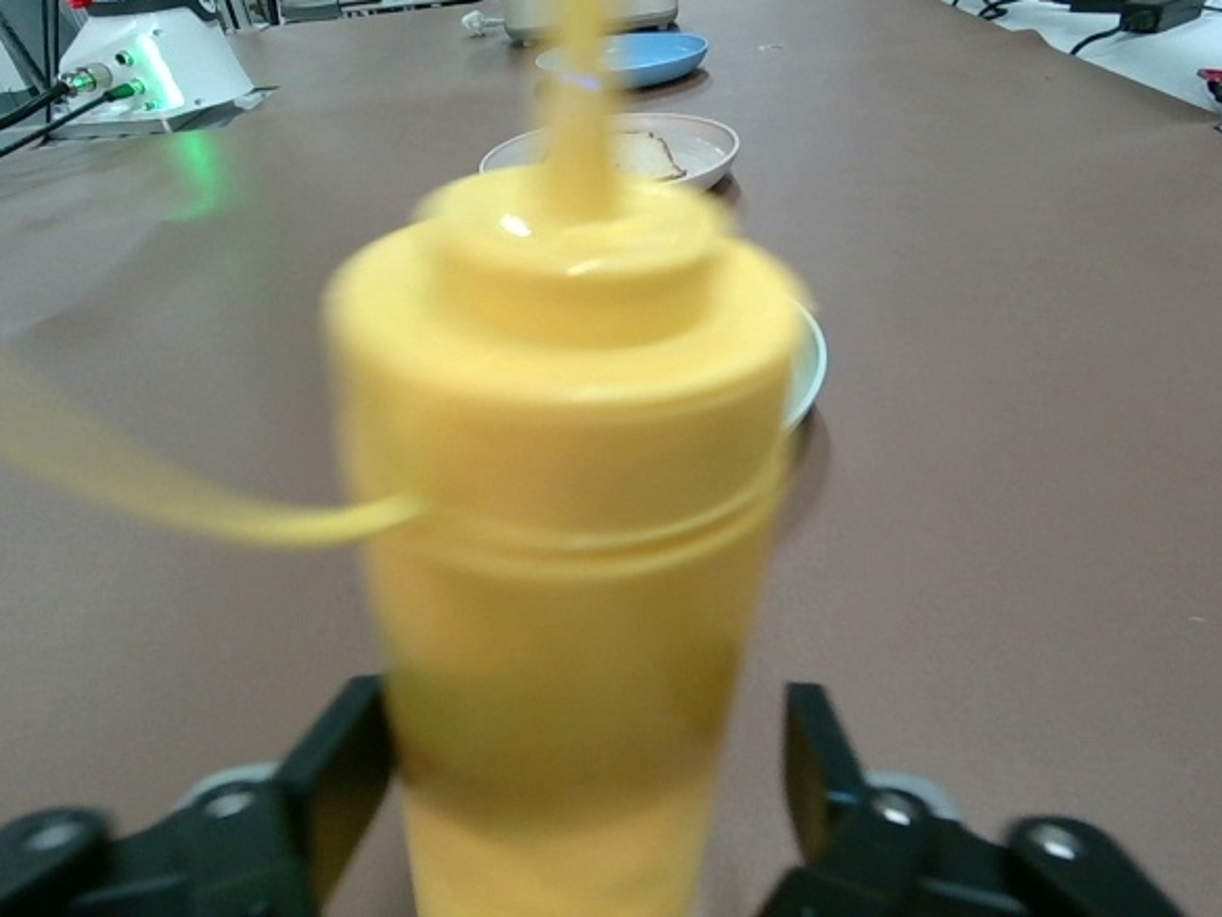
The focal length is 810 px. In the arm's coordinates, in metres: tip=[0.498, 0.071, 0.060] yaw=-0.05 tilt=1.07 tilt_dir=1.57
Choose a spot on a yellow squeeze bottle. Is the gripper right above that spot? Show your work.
Yellow squeeze bottle: pixel (563, 352)
Spot straight below the gripper: (596, 712)
Error right in the image: about 0.010 m (as if seen from straight overhead; perspective puts the point's pixel left of the landing spot)
Error up in the image: about -0.020 m (as if seen from straight overhead; perspective puts the point's pixel above the landing spot)
Image right, in the arm's axes = (cos(yaw), sin(yaw)) = (cos(-0.05), sin(-0.05)) = (0.999, -0.050)
Image up, in the arm's axes = (-sin(yaw), cos(yaw)) = (0.050, 0.999)
Move = error right * image right + error up * image up = 0.010 * (0.999, -0.050) + (-0.020) * (0.050, 0.999) = (0.009, -0.020) m
Target = tip + move = (0.498, 0.071) + (0.009, -0.020) = (0.507, 0.051) m
Distance to move = sqrt(0.009^2 + (-0.020)^2) = 0.022 m
Lined up (within 0.02 m)? 0.022 >= 0.02, so no
